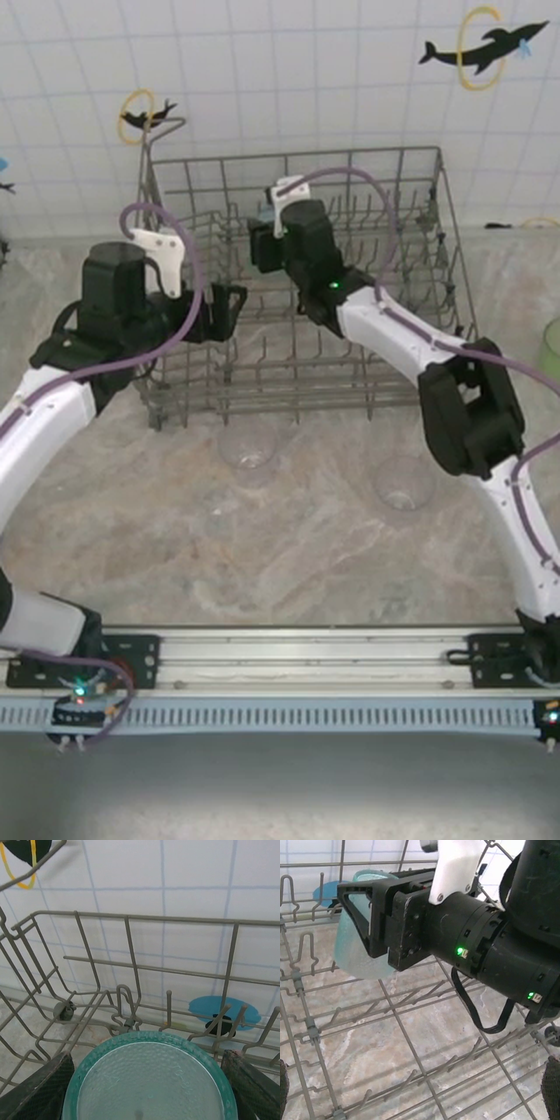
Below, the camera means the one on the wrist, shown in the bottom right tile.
Between pixel column 454, row 1110 and the teal cup at pixel column 353, row 953, the object deeper in the scene is pixel column 454, row 1110.
Pixel column 340, row 957 is at a depth of 0.31 m.
The estimated depth of pixel column 462, row 1048 from the camera is 0.40 m.
Measured point to point, pixel column 506, row 956 and the teal cup at pixel column 353, row 953 are 0.18 m apart.
Pixel column 454, row 1110 and pixel column 307, row 891 are 0.41 m apart.
Judging by eye, pixel column 492, row 1112 is 0.36 m from the camera.
Pixel column 307, row 891 lies at roughly 0.45 m from the camera.
